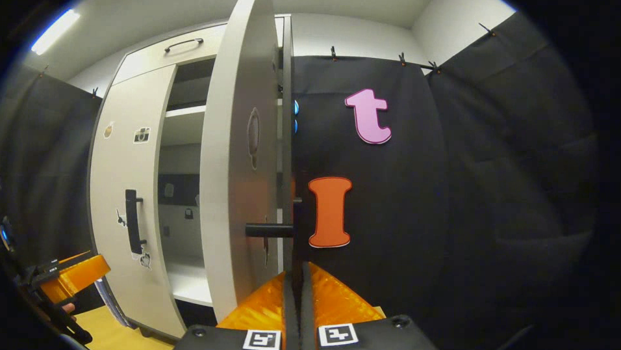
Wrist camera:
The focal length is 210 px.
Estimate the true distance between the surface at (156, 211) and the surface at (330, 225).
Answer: 63.1 centimetres
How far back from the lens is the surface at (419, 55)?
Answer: It's about 149.8 centimetres away.
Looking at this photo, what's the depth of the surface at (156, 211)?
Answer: 33.1 centimetres, roughly.
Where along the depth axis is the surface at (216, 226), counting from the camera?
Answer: Maybe 9.2 centimetres.
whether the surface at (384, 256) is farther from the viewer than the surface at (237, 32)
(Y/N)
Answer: Y
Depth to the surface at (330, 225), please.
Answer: I'd say 80.4 centimetres.
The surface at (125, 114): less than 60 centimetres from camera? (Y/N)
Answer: Y
